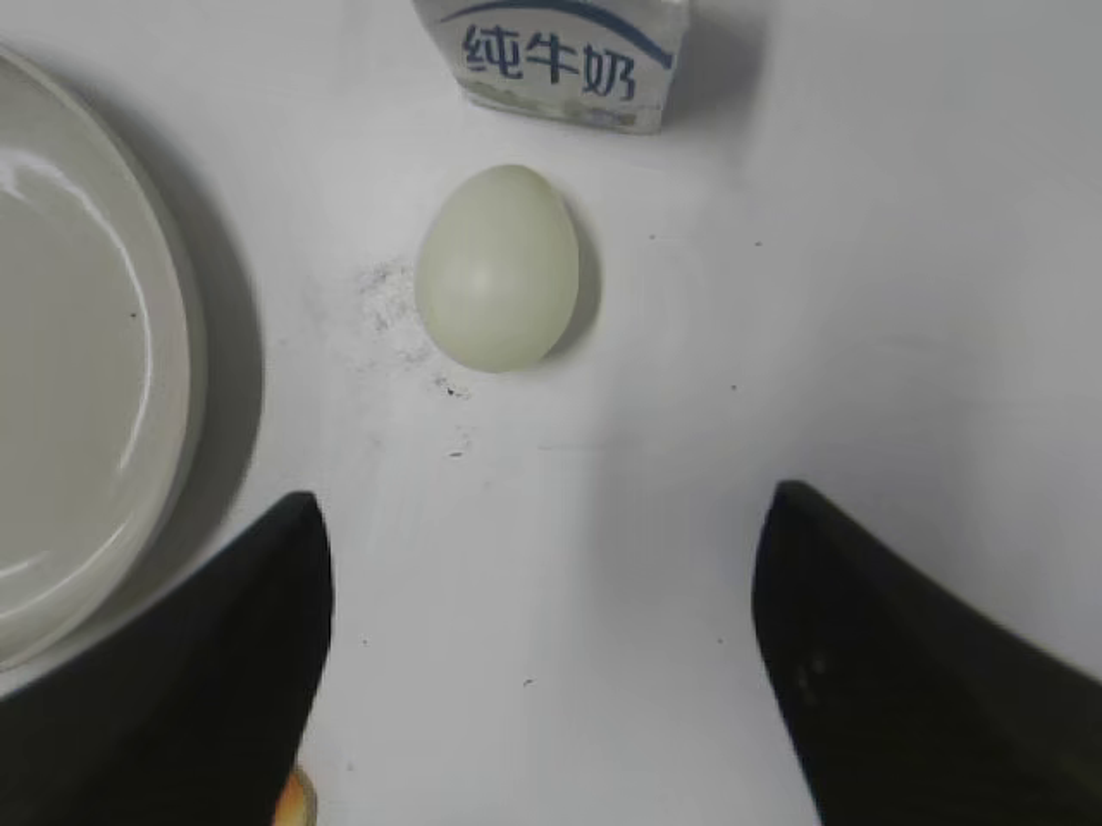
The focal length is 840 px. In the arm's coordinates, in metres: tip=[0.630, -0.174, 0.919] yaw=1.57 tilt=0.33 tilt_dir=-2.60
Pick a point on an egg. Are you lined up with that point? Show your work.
Egg: pixel (496, 264)
Going straight down, the gripper lands at: (615, 403)
Error right in the picture ≈ -0.029 m
Error up in the picture ≈ 0.042 m
Picture right, in the arm's axes = (cos(yaw), sin(yaw)) = (cos(1.57), sin(1.57)) = (0.001, 1.000)
Picture up, in the arm's axes = (-sin(yaw), cos(yaw)) = (-1.000, 0.001)
Move = error right × picture right + error up × picture up = -0.029 × (0.001, 1.000) + 0.042 × (-1.000, 0.001) = (-0.042, -0.029) m
Target = tip + move = (0.630, -0.174) + (-0.042, -0.029) = (0.588, -0.203) m
Distance to move = √((-0.042)² + (-0.029)²) = 0.051 m
Lined up (within 0.02 m)? 0.051 ≥ 0.02, so no
